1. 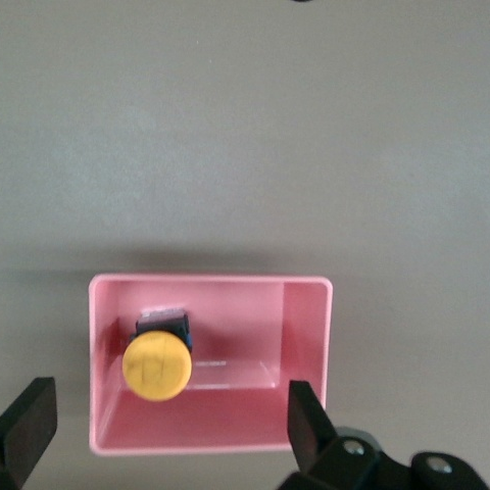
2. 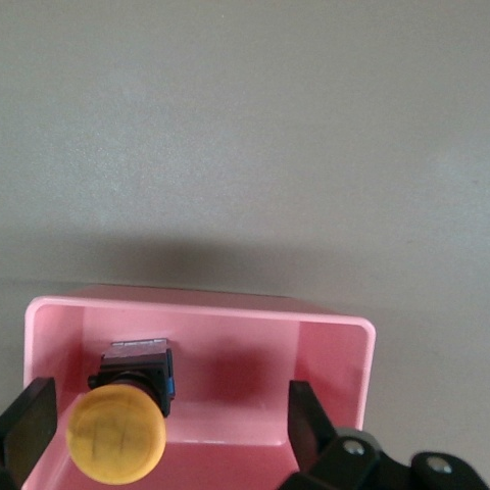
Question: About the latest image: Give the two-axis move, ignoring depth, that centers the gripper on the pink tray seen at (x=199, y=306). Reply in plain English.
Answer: Aiming the tool tip at the pink tray seen at (x=199, y=306) without moving forward requires 10 millimeters right and 34 millimeters up.

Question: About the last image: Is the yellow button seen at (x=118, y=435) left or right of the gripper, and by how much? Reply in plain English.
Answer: Centering the tool tip on the yellow button seen at (x=118, y=435) calls for a sideways translation of 21 millimeters left.

